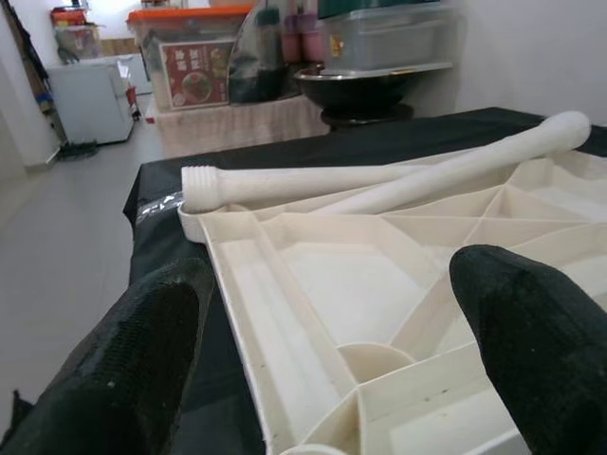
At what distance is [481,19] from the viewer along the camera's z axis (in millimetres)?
862

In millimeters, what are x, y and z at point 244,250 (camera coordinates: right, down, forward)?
(-59, 22, 361)

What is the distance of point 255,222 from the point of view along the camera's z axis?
39.2cm

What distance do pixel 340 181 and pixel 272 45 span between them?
90.7 cm

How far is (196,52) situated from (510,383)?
120.7 cm

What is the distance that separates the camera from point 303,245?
376mm

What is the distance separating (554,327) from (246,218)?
341 millimetres

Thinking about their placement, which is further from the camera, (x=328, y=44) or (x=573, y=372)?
(x=328, y=44)

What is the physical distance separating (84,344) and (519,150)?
0.505 meters

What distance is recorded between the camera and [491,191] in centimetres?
42.6

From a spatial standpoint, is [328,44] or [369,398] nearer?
[369,398]

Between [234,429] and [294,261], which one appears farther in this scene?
[294,261]

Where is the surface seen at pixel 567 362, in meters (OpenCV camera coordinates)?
(0.042, 0.022, 0.063)

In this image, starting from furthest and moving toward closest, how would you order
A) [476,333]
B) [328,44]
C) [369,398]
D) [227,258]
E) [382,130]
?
[328,44] > [382,130] > [227,258] > [369,398] > [476,333]

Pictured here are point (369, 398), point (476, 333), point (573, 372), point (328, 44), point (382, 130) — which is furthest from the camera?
point (328, 44)

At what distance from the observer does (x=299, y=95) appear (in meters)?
1.246

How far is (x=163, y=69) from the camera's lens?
111.6cm

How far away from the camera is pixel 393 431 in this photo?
17.4cm

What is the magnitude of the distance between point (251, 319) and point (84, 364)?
208 millimetres

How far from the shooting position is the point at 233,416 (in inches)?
8.57

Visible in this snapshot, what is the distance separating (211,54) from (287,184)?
868mm

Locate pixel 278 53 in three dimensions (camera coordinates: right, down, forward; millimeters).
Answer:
(-92, -538, 1204)

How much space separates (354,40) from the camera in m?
0.899
